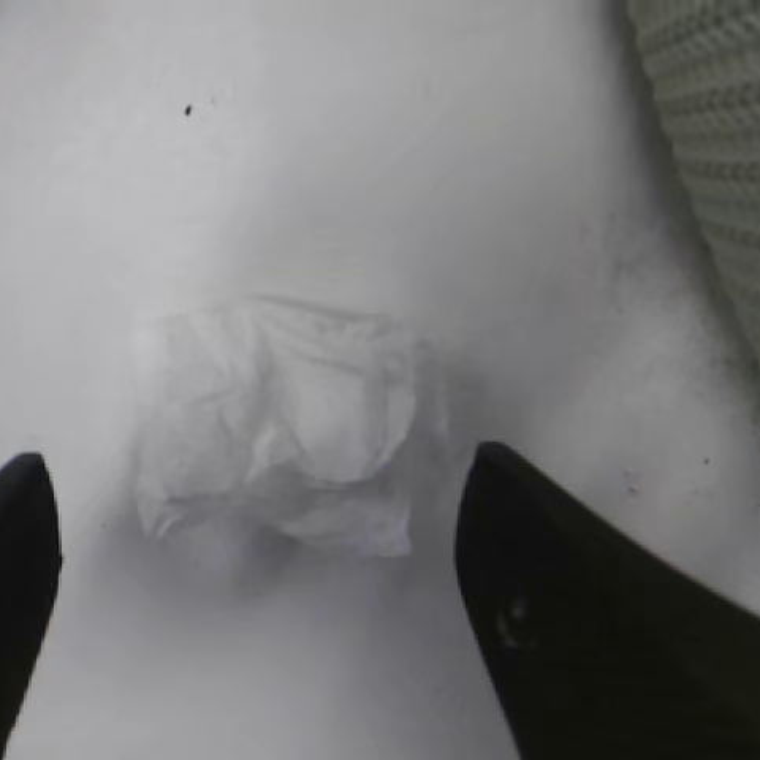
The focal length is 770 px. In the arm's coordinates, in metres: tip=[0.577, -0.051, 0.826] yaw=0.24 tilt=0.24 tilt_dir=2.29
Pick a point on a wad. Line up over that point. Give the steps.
Wad: at (279, 420)
Going straight down, the gripper lands at: (275, 447)
Error right in the image ≈ 0.000 m
Error up in the image ≈ 0.006 m
Image right, in the arm's axes = (cos(yaw), sin(yaw)) = (cos(0.24), sin(0.24)) = (0.971, 0.238)
Image up, in the arm's axes = (-sin(yaw), cos(yaw)) = (-0.238, 0.971)
Move = error right * image right + error up * image up = 0.000 * (0.971, 0.238) + 0.006 * (-0.238, 0.971) = (-0.001, 0.006) m
Goal = tip + move = (0.577, -0.051) + (-0.001, 0.006) = (0.576, -0.045) m
Distance to move = sqrt((-0.001)^2 + 0.006^2) = 0.006 m
Lined up already (within 0.02 m)? 0.006 < 0.02, so yes
